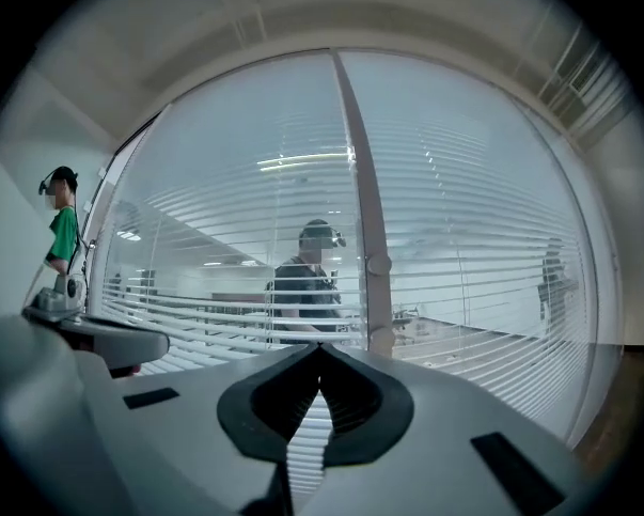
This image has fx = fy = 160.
Out of pixel (383, 266) and pixel (383, 182), which one is the farther away?
1) pixel (383, 182)
2) pixel (383, 266)
Answer: 1)
What's the range from the camera to pixel (371, 269)?
1) 21 cm
2) 45 cm
3) 197 cm
4) 94 cm
Answer: 1)
I'm trying to tell which is farther from the camera, pixel (398, 312) or pixel (379, 176).
1) pixel (398, 312)
2) pixel (379, 176)
Answer: 2)
